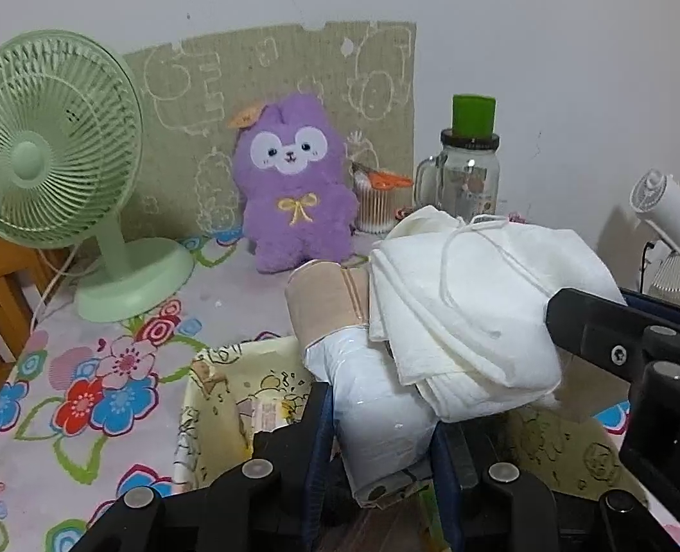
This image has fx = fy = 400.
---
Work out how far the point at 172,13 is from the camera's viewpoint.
15.6 inches
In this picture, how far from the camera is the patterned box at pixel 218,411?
8.1 inches
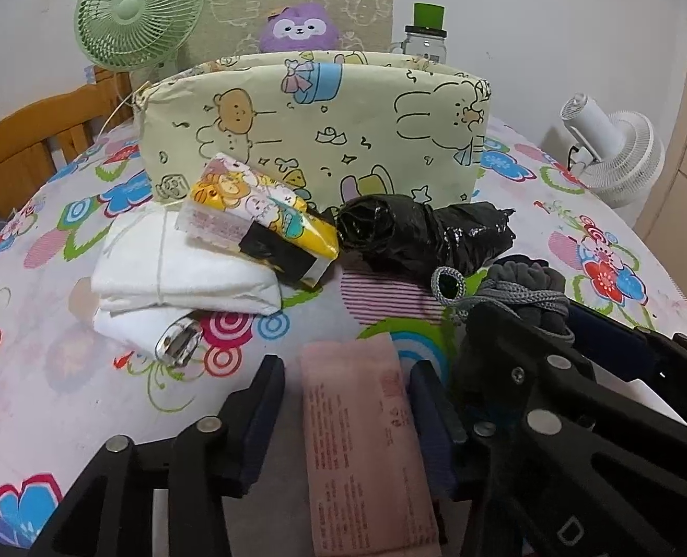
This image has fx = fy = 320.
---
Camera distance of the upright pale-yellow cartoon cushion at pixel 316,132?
5.9 inches
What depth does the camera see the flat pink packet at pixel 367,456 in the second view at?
3.7 inches
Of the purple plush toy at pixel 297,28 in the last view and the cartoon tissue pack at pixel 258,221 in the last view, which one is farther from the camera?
the purple plush toy
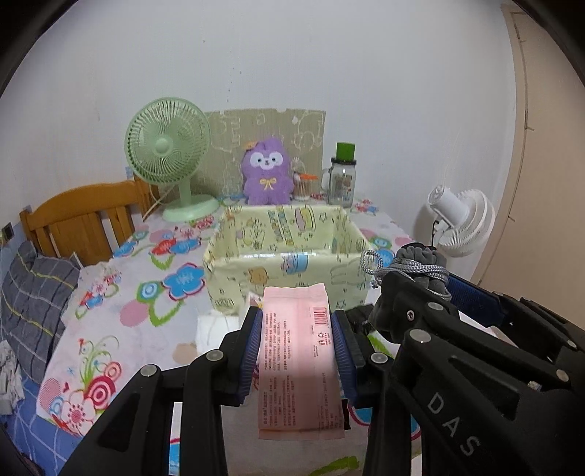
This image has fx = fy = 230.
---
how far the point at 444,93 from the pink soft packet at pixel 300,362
39.8 inches
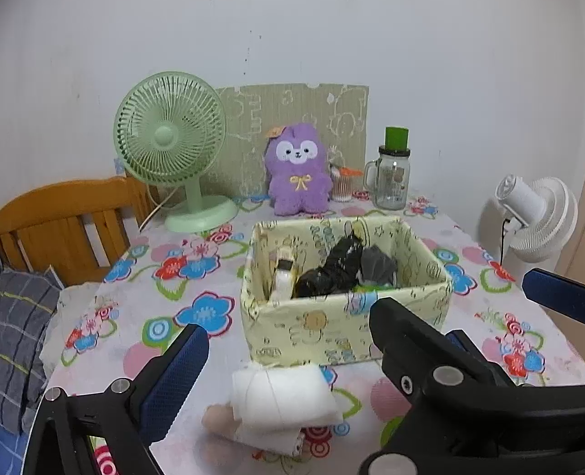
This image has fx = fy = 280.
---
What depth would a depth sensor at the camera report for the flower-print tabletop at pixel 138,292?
15.3 inches
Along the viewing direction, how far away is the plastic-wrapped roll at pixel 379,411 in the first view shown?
4.0 inches
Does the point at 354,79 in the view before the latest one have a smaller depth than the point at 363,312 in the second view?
no
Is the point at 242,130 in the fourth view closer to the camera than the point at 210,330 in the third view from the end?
no
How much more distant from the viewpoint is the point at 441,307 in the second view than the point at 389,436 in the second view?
2.2 inches
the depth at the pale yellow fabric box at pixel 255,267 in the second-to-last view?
9.1 inches
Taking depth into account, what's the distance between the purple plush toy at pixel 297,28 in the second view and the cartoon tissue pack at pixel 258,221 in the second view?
19.6 inches
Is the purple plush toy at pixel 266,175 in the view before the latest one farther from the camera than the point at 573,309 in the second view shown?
yes
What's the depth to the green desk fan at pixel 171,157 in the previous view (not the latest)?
16.2 inches
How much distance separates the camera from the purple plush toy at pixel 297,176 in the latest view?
22.9 inches
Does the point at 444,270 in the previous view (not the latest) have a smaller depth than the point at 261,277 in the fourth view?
yes
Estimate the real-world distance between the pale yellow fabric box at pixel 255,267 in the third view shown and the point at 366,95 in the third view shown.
27.2 inches
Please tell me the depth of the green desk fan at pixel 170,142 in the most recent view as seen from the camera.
16.8 inches
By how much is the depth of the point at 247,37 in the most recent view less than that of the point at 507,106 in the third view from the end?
3.4 inches
